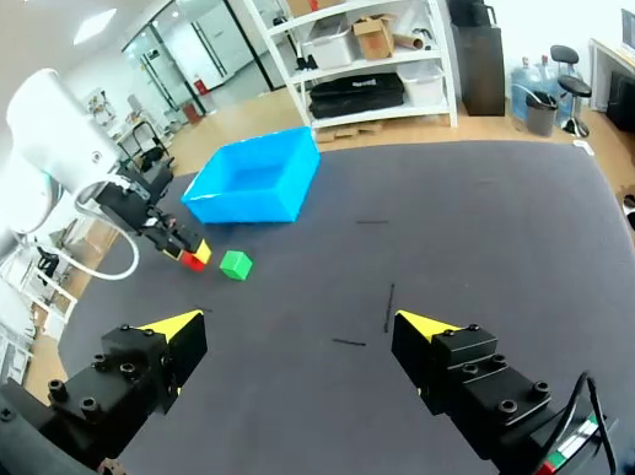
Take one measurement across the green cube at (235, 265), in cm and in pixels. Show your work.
Real span ≈ 4.3 cm
Endpoints: (229, 278), (242, 251)
Span in the image = √((242 - 229)² + (278 - 251)²) = 30 px
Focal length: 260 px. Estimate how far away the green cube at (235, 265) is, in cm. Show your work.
Depth = focal length × real span / span in the image = 260 × 4.3 / 30 = 37.3 cm
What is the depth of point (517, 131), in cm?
125.1
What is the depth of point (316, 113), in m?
1.875
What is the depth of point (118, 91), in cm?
332.7
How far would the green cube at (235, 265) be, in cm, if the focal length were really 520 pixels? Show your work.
Depth = focal length × real span / span in the image = 520 × 4.3 / 30 = 74.5 cm
